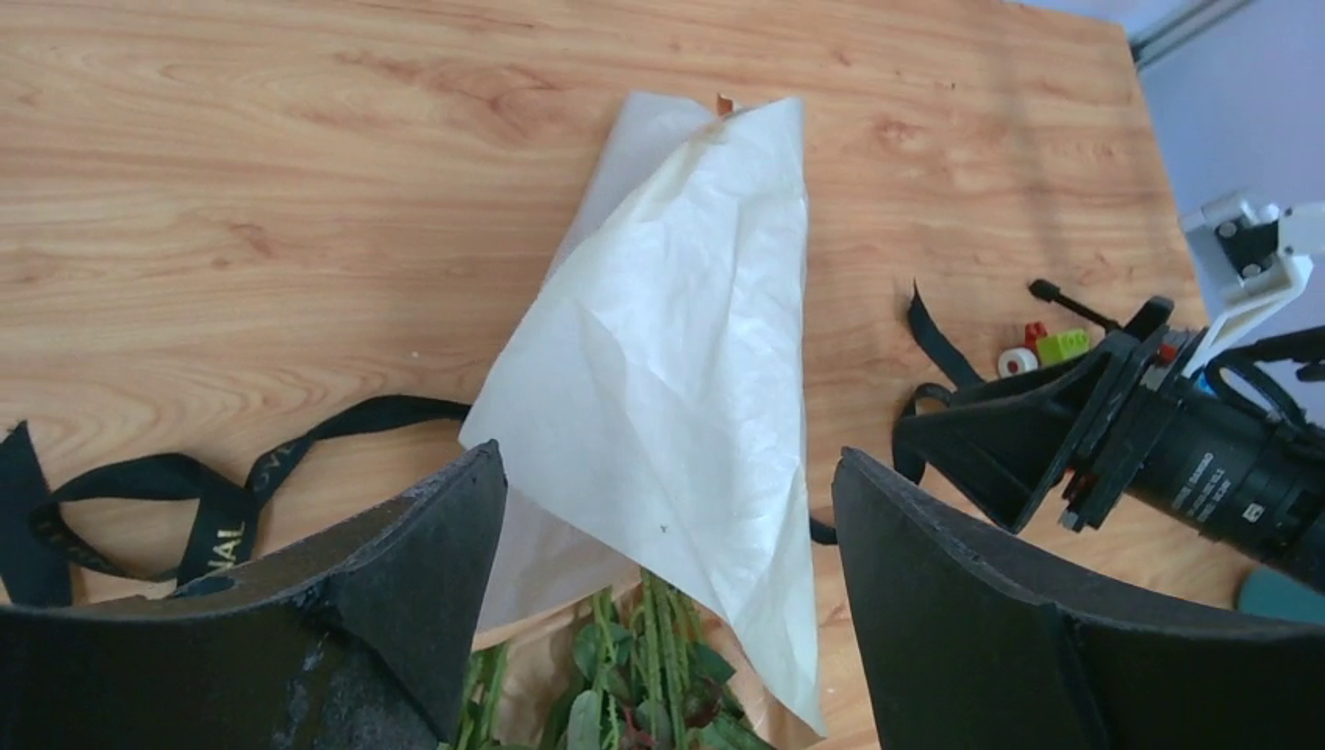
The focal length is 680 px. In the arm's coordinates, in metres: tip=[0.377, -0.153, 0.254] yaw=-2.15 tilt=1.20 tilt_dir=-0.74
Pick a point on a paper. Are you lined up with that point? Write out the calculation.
Paper: pixel (641, 402)
Where the gripper would land if lowered vertically: (585, 492)
Error right in the image: about 0.015 m
Error up in the image: about 0.029 m
Image right, in the arm's axes = (cos(yaw), sin(yaw)) = (cos(-2.15), sin(-2.15)) = (-0.547, -0.837)
Image up, in the arm's axes = (-sin(yaw), cos(yaw)) = (0.837, -0.547)
Move = error right * image right + error up * image up = 0.015 * (-0.547, -0.837) + 0.029 * (0.837, -0.547) = (0.016, -0.028) m
Target = tip + move = (0.377, -0.153) + (0.016, -0.028) = (0.393, -0.181) m
Distance to move = sqrt(0.016^2 + (-0.028)^2) = 0.032 m
Lined up (within 0.02 m)? 0.032 >= 0.02, so no
